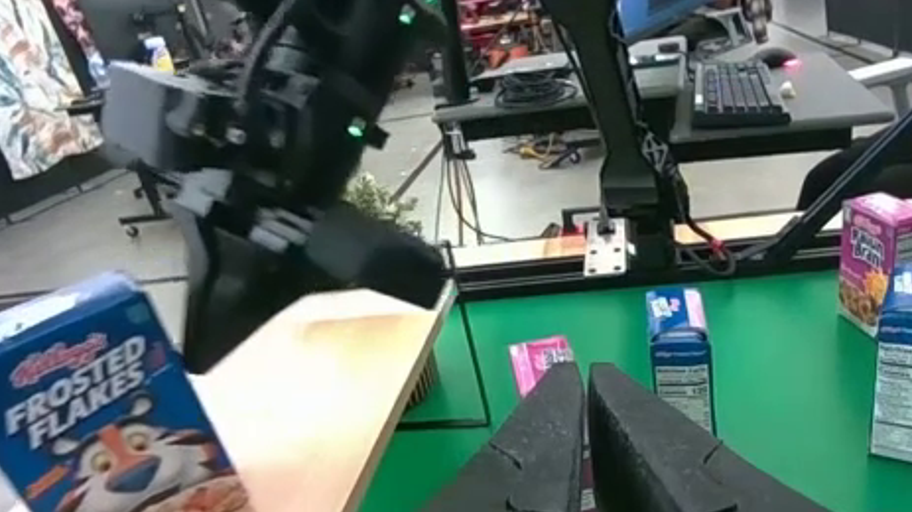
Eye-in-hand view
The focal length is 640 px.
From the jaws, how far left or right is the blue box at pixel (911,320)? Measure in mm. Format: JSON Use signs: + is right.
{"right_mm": 237}

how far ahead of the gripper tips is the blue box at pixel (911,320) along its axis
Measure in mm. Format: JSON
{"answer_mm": 278}

